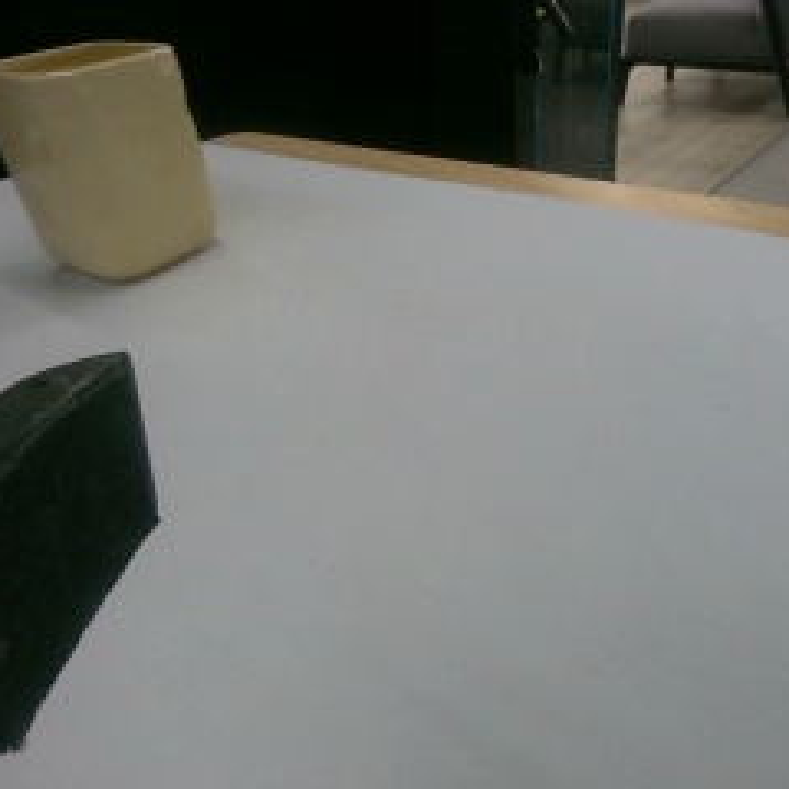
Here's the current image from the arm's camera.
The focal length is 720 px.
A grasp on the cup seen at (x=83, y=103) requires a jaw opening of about 9.7 cm.
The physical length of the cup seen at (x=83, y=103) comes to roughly 13.8 cm.
